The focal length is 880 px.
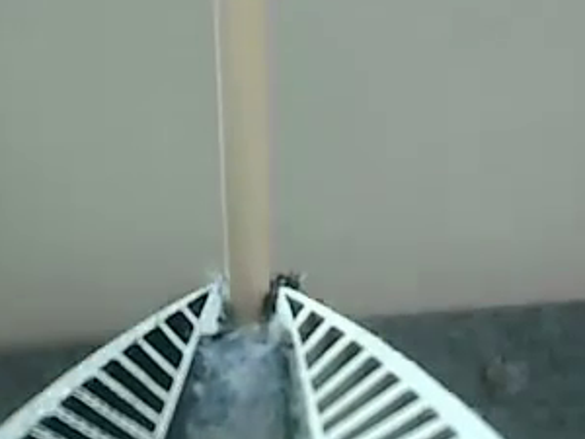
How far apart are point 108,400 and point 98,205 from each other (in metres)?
0.294

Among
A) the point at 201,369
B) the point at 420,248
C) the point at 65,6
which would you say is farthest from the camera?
the point at 420,248

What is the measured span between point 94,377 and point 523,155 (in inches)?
12.69

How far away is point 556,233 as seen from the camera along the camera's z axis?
43.9 centimetres

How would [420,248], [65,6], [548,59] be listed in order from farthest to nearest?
[420,248] > [548,59] > [65,6]

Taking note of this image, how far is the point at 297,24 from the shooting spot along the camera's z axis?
13.50 inches

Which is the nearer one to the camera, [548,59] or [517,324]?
[548,59]

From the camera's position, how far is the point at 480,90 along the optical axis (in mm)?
375

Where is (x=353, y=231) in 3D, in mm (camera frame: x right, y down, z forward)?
(29, 6, 423)

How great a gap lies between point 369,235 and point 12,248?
0.550 feet

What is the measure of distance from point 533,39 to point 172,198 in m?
0.169

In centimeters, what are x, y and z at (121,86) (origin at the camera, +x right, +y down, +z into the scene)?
(-6.9, -5.4, 35.3)

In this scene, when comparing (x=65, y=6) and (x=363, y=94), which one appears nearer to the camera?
(x=65, y=6)

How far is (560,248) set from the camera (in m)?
0.446

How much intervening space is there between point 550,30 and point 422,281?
14.8cm

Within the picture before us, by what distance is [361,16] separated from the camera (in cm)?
34.4

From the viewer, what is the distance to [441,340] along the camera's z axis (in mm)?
450

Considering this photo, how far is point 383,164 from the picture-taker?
39.7 cm

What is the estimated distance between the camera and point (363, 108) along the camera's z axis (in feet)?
1.228

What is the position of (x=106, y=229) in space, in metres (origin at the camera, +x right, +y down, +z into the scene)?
(-0.086, 0.005, 0.403)

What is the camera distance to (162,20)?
0.335 metres

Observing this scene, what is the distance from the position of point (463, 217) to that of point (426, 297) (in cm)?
5.5

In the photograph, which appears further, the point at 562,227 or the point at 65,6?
the point at 562,227
